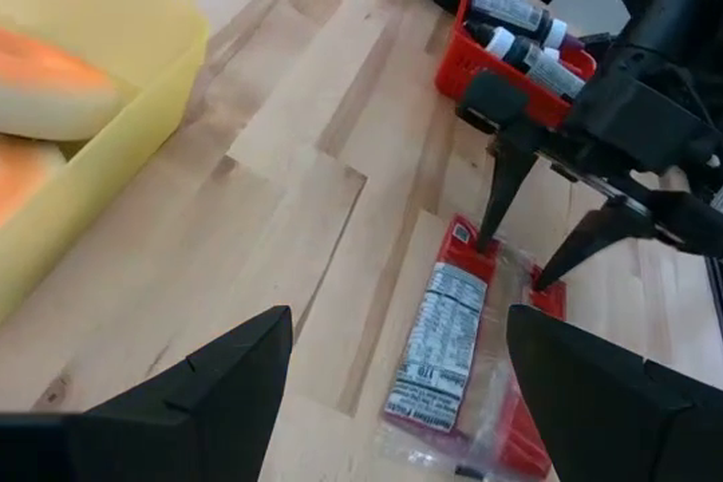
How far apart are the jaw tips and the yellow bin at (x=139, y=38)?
about 8.9 inches

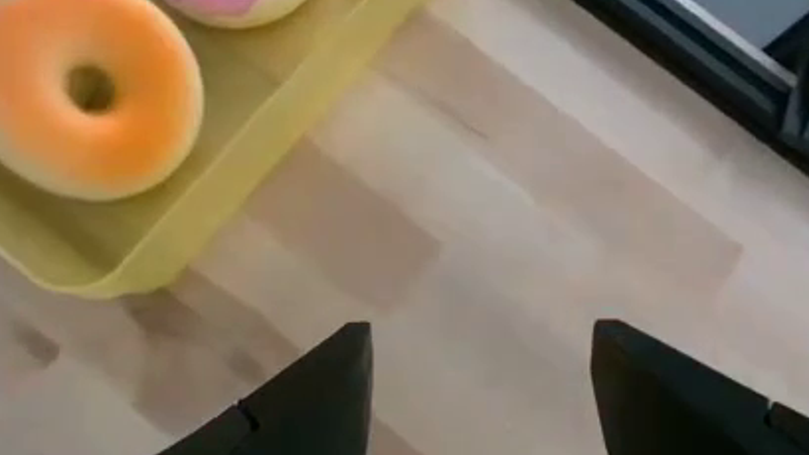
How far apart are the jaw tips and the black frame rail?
about 10.3 inches

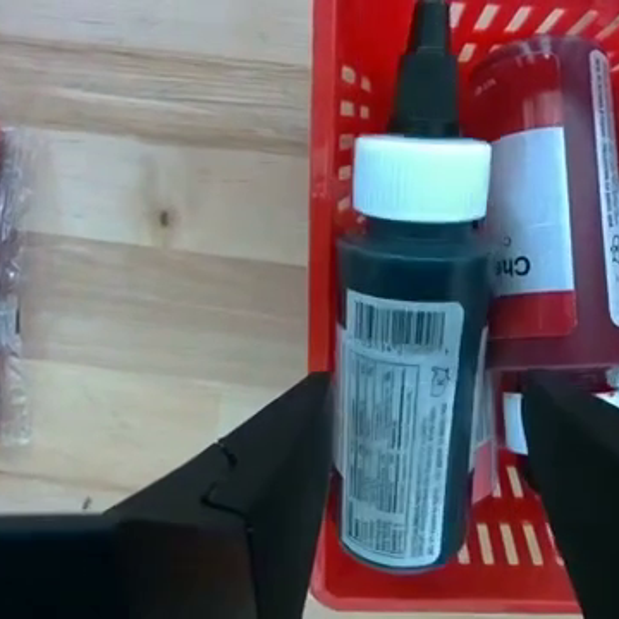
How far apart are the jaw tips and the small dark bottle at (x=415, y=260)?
about 1.1 inches

